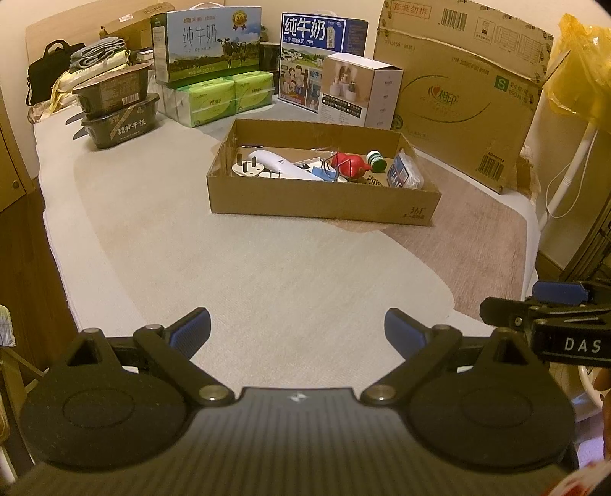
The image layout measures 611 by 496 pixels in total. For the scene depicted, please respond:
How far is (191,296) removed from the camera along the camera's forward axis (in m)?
0.304

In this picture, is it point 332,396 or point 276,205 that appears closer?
point 332,396

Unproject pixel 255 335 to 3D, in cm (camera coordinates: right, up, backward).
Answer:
(-4.4, -9.6, -27.9)

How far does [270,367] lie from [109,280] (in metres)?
0.232

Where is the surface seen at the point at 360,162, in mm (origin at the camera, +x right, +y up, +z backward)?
(105, 134, -460)

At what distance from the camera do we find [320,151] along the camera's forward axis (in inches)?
21.82

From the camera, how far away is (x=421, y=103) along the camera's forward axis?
55.6 cm

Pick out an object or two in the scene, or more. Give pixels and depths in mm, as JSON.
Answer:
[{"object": "red toy", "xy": [349, 164], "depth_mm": 459}, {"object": "tray", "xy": [321, 198], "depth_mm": 385}]

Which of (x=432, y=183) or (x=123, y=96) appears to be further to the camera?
(x=123, y=96)

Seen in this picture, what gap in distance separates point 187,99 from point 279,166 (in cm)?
32.1

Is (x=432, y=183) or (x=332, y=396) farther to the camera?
(x=432, y=183)

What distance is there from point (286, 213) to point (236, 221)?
0.072 meters

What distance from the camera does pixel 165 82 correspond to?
57.4 centimetres

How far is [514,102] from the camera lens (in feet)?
1.310

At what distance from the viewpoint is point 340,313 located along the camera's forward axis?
1.001ft

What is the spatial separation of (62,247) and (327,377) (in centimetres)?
42.2

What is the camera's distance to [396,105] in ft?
1.982

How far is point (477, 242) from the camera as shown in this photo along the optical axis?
406 millimetres
